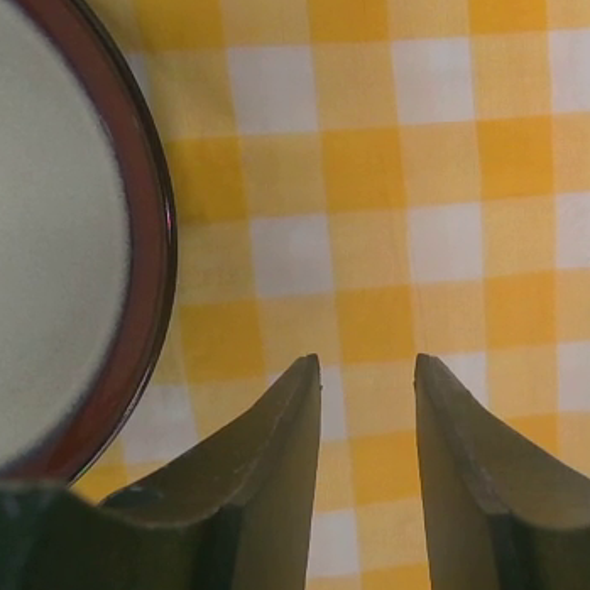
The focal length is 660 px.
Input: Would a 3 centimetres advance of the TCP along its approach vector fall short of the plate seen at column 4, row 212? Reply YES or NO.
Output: YES.
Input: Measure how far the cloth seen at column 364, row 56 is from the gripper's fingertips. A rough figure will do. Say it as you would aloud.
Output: Ten centimetres.
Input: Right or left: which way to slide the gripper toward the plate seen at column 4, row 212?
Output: Left.
